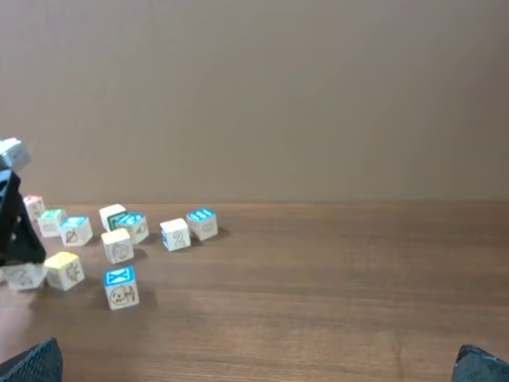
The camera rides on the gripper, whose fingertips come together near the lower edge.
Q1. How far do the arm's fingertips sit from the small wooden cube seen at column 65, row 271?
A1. 41.6 cm.

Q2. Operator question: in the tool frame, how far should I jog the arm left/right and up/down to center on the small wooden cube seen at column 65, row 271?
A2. Left 21.7 cm, then down 17.3 cm.

